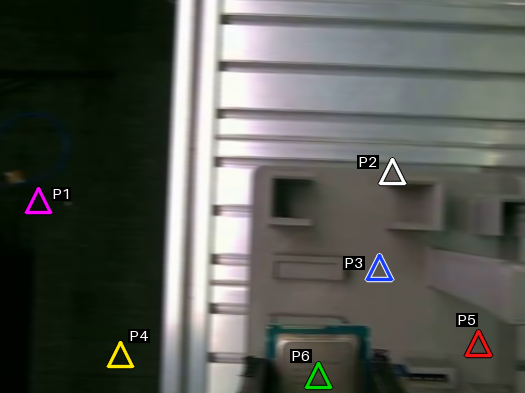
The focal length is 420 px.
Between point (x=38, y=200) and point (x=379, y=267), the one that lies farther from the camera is point (x=38, y=200).
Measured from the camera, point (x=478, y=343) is 32.1 centimetres away.
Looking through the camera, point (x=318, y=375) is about 14.7 centimetres away.
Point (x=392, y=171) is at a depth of 33.5 centimetres.
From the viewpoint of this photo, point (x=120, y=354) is 119.1 centimetres away.
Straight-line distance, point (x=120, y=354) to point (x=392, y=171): 109.4 centimetres.
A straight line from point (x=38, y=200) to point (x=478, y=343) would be 122.2 centimetres long.
